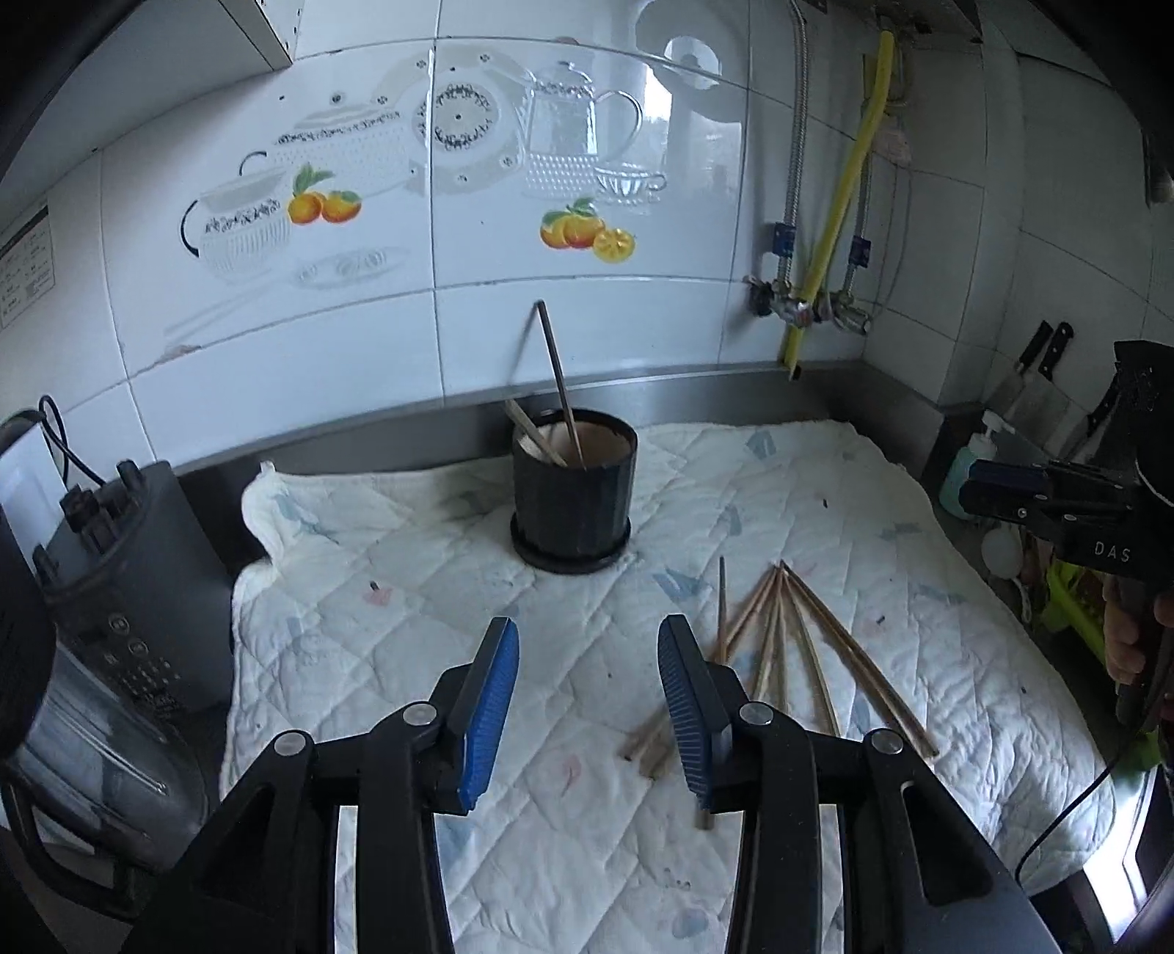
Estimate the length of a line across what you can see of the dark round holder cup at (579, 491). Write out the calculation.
Physical span ≈ 9.6 cm
Opposite edges: (514, 490), (631, 492)
Span in the image = √((631 − 514)² + (492 − 490)²) = 117 px
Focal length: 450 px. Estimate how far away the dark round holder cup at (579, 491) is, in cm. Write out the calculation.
Depth = focal length × physical span ÷ span in the image = 450 × 9.6 ÷ 117 = 36.9 cm
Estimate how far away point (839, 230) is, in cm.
41.0
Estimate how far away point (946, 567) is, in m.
0.405
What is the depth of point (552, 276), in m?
0.387
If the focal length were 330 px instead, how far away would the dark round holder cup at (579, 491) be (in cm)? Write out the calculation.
Depth = focal length × physical span ÷ span in the image = 330 × 9.6 ÷ 117 = 27.1 cm
